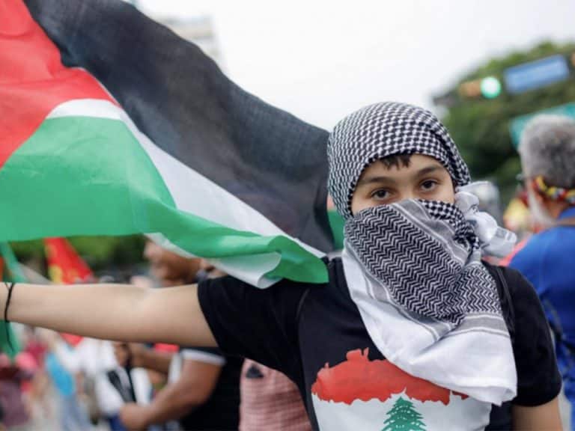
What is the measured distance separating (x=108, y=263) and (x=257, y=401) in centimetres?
5678

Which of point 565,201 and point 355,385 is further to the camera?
point 565,201

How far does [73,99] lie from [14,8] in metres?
0.42

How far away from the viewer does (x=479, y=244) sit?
7.50 ft

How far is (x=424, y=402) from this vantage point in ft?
6.85

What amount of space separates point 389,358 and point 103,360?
727 centimetres

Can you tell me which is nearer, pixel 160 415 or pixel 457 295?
pixel 457 295

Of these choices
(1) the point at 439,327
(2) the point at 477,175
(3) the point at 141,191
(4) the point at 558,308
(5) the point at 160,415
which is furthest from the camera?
(2) the point at 477,175

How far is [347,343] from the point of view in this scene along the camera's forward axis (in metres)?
2.13

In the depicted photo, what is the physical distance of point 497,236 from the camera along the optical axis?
2329 mm

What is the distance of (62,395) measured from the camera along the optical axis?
10.7 metres

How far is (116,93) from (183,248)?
669mm

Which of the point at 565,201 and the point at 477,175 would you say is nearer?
the point at 565,201

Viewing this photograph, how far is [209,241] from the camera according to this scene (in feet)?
8.18

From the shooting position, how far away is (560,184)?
3.57m

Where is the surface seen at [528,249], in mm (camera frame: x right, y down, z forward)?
(995, 141, 3553)

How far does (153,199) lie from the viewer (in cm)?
251

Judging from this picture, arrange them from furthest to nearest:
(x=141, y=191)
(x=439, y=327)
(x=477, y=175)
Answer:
(x=477, y=175)
(x=141, y=191)
(x=439, y=327)

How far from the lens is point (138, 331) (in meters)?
2.31

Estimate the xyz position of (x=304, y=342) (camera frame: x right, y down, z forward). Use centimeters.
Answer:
(4, 33, 220)

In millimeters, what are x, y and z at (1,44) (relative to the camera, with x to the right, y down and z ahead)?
(-971, -581, 2895)

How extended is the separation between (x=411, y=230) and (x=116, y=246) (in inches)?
2215

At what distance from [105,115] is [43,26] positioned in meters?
0.42
